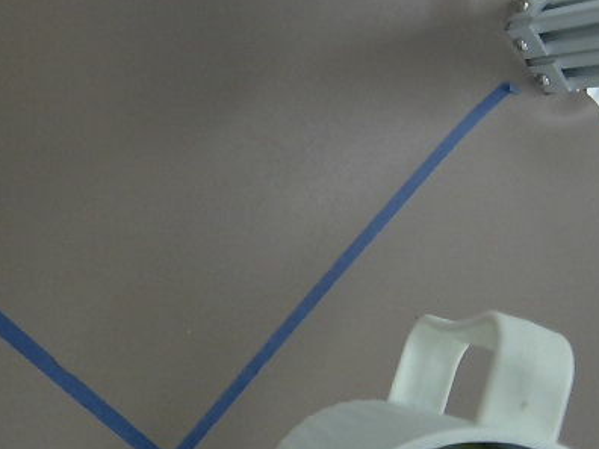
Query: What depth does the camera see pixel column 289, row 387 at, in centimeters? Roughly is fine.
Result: That's 46 centimeters.
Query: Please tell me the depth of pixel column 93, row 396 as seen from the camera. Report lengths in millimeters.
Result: The depth is 394 millimeters.
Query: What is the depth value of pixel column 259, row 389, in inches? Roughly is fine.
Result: Roughly 18 inches from the viewpoint.
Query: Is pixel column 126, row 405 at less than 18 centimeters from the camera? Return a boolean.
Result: False
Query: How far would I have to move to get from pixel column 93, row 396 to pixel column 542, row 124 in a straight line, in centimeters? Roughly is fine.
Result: It comes to 37 centimeters.
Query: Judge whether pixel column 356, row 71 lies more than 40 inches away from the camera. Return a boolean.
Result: False
